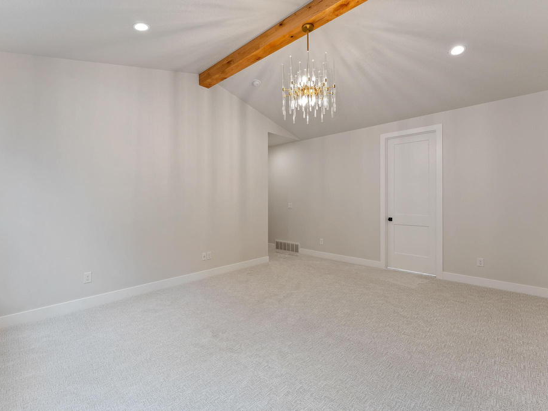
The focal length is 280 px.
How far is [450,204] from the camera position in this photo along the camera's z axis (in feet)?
13.9

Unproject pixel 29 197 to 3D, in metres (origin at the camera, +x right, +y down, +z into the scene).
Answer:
(-2.54, -0.08, 2.84)

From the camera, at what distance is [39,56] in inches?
114

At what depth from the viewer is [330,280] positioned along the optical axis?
4.24 meters

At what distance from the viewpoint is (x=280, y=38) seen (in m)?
2.91

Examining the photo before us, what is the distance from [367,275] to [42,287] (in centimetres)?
430

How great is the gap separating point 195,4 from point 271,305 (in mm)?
3102

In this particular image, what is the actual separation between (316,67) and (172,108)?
2.06 metres

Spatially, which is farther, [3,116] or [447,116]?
[447,116]

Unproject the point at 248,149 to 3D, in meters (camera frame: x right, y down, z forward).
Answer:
(-0.47, -1.00, 4.99)

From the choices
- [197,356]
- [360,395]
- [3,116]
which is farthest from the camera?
[3,116]

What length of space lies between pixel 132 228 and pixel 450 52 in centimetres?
422

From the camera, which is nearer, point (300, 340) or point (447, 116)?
point (300, 340)

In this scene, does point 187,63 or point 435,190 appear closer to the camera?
point 187,63

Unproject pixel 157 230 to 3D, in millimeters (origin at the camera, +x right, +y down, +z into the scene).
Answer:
(-1600, 340, 3805)

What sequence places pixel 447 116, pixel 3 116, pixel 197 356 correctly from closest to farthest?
pixel 197 356
pixel 3 116
pixel 447 116

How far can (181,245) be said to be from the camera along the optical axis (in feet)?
13.3

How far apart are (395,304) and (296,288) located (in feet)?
4.07

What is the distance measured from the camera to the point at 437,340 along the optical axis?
249 centimetres

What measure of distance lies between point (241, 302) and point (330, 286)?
1.35 m

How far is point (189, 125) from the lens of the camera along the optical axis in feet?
13.6

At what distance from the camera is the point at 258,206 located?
5.19 meters

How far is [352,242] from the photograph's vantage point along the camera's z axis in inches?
211
